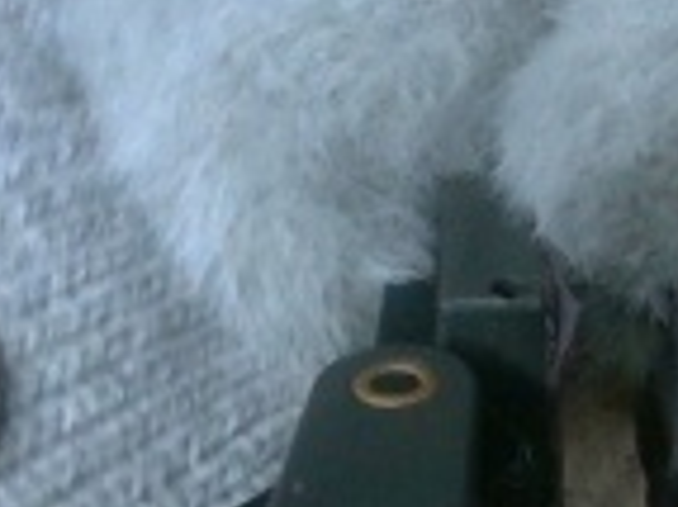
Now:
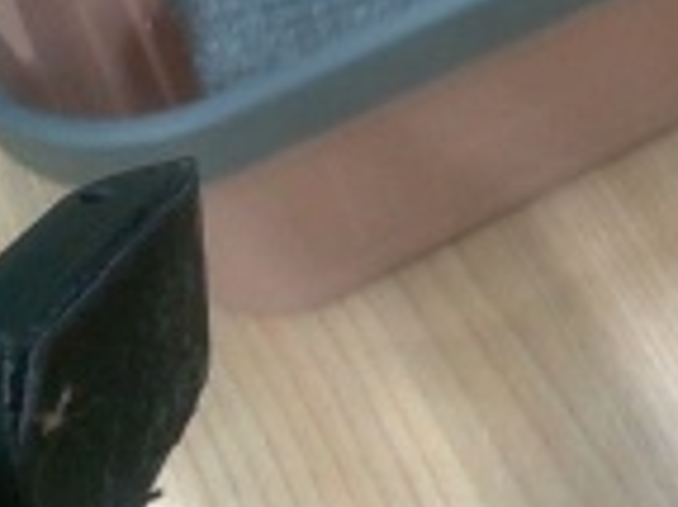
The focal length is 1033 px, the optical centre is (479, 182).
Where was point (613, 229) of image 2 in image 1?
out of view
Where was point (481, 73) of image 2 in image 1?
out of view
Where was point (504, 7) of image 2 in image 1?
out of view
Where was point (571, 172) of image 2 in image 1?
out of view
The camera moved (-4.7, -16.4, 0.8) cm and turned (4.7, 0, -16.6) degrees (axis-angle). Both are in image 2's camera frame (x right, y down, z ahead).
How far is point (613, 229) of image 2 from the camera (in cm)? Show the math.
In image 1: out of view, so can't triangulate
Depth by eye ≈ 23.1 cm
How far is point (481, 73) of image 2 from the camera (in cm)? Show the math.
In image 1: out of view, so can't triangulate
Depth by eye ≈ 17.5 cm
